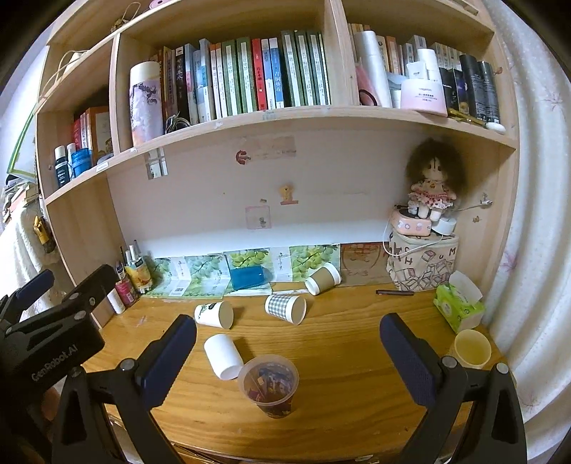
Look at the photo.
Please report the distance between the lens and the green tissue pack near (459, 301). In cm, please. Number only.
40
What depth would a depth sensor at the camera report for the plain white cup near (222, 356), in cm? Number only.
38
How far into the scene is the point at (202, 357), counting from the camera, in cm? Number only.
44
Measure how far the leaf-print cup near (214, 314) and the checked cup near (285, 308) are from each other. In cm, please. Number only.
17
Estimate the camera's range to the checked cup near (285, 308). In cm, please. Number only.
49
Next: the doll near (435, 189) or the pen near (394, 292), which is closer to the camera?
doll
